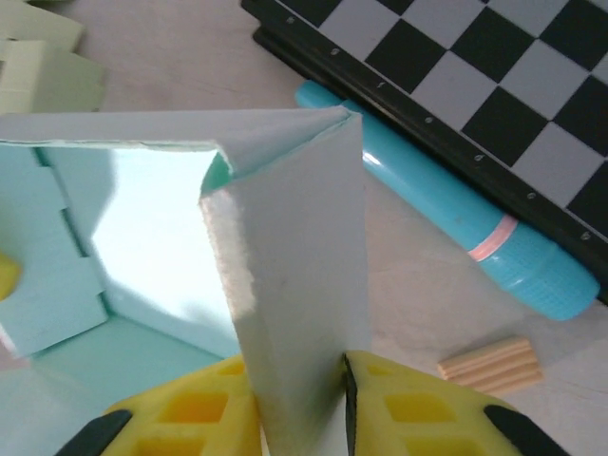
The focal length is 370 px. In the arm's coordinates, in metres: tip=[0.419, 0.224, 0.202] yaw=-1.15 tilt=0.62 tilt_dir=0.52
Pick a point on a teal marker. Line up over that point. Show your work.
Teal marker: pixel (447, 223)
Spot straight below the gripper: (305, 370)
Error right in the picture ≈ 0.084 m
Error up in the picture ≈ 0.060 m
Picture right, in the arm's axes = (cos(yaw), sin(yaw)) = (cos(-1.15), sin(-1.15)) = (0.408, -0.913)
Picture up, in the arm's axes = (-sin(yaw), cos(yaw)) = (0.913, 0.408)
Move = error right × picture right + error up × picture up = 0.084 × (0.408, -0.913) + 0.060 × (0.913, 0.408) = (0.089, -0.052) m
Goal = tip + move = (0.419, 0.224) + (0.089, -0.052) = (0.508, 0.172) m
Length of the move = √(0.089² + (-0.052)²) = 0.103 m
Lined up before the move (within 0.02 m)? 0.103 ≥ 0.02, so no
